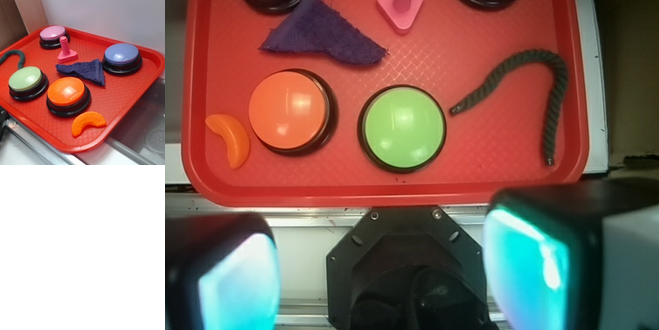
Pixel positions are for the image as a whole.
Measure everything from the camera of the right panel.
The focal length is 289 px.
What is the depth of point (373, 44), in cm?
30.2
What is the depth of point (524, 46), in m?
0.310
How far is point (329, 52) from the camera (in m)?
0.298
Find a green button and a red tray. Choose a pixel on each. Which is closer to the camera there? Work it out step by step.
Green button: pixel (404, 128), depth ≈ 27.1 cm
Red tray: pixel (483, 168), depth ≈ 30.2 cm
Comparison: 27.1 < 30.2
Closer: green button
